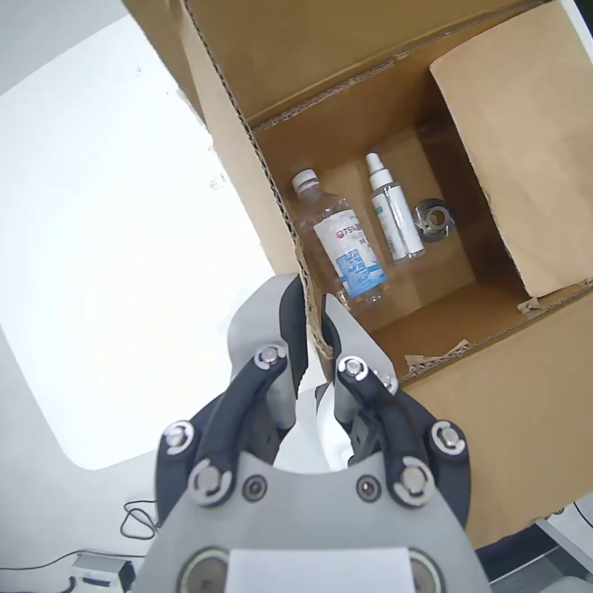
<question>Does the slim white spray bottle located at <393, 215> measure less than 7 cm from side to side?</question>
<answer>Yes</answer>
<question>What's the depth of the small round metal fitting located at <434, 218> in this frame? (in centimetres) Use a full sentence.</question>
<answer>The z-distance from the camera to the small round metal fitting located at <434, 218> is 29.2 cm.</answer>
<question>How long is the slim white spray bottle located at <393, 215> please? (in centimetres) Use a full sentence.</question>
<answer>The longest visible dimension of the slim white spray bottle located at <393, 215> is 11.9 cm.</answer>
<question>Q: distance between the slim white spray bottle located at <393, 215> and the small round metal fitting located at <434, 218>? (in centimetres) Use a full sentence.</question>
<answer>The small round metal fitting located at <434, 218> lies at a distance from the slim white spray bottle located at <393, 215> of about 5.7 cm.</answer>
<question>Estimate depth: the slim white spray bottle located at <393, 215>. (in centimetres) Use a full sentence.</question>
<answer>The slim white spray bottle located at <393, 215> has a depth from the camera of 27.0 cm.</answer>
